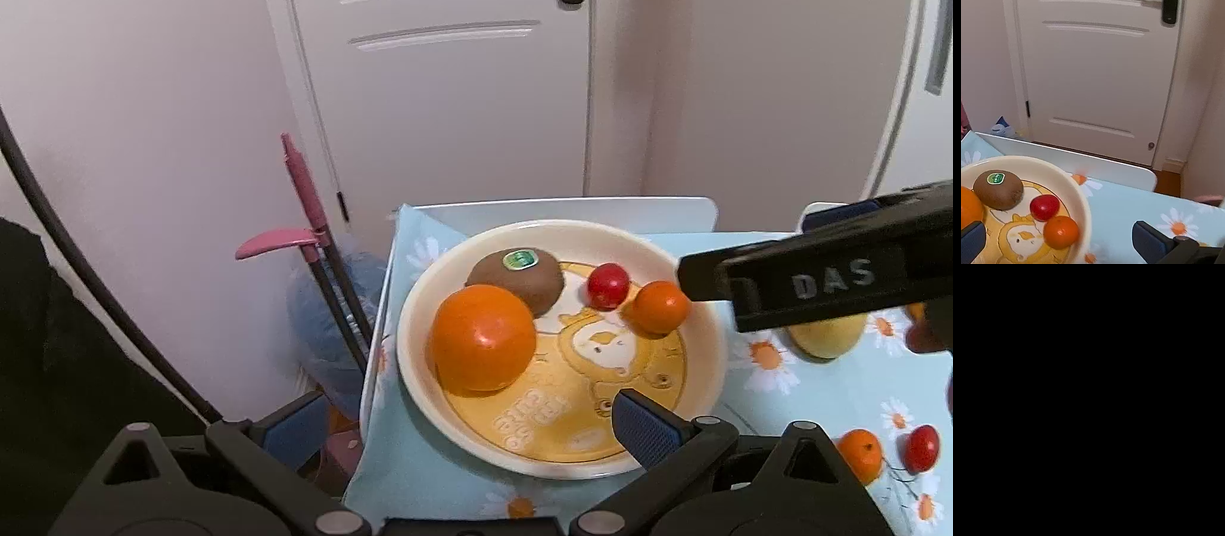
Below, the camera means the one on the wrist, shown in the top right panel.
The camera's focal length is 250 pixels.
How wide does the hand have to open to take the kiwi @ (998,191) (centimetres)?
6.3 cm
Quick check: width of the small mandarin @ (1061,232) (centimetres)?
3.7 cm
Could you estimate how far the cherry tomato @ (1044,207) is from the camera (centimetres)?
26.9 cm
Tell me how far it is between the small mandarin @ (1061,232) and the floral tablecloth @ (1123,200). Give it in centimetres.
10.4 cm
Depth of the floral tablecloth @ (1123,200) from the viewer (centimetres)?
30.2 cm
